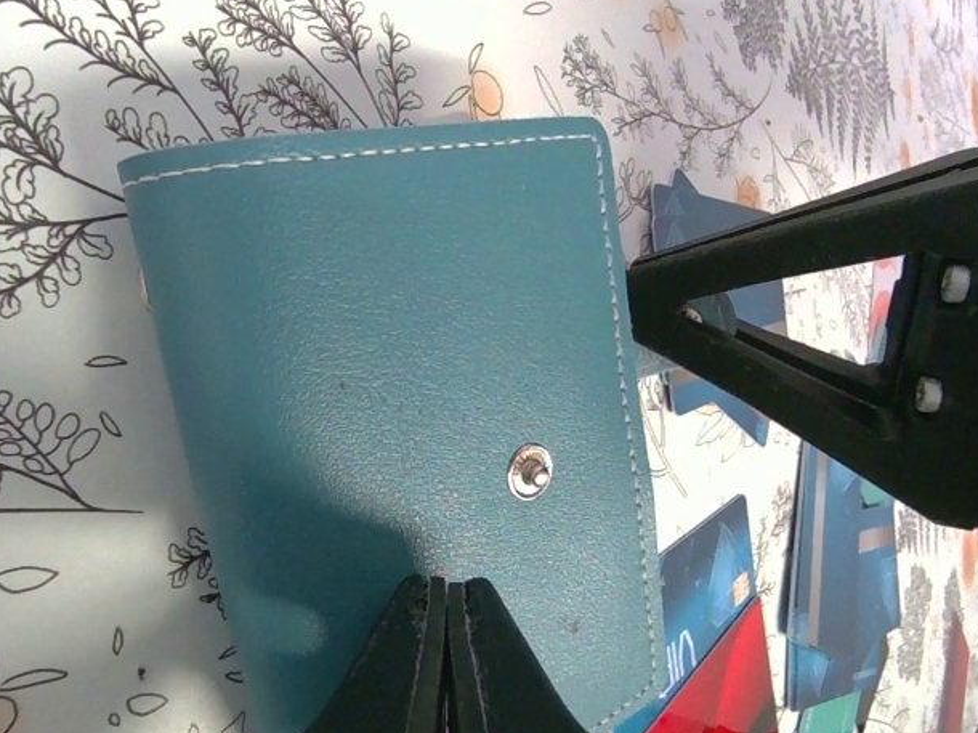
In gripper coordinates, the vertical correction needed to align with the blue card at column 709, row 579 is 2.7 inches down.
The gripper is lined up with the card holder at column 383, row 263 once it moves 0.3 inches left and 1.8 inches up.
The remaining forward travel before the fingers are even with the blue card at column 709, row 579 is 3.3 inches.
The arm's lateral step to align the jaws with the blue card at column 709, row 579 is 3.0 inches right.
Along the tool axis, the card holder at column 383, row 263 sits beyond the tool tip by 0.6 inches.
